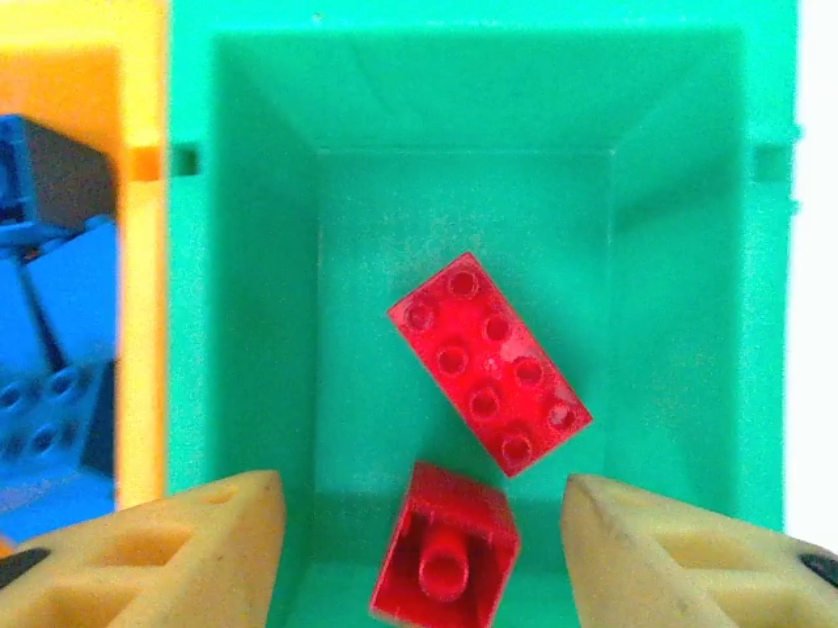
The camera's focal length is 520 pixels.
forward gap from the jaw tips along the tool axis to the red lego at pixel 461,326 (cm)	6.7
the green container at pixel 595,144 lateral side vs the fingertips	right
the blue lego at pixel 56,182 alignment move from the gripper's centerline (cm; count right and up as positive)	[-10.8, +3.9]
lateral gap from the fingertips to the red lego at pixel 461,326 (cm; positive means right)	+1.1
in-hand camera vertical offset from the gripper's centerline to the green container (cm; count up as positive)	+4.7
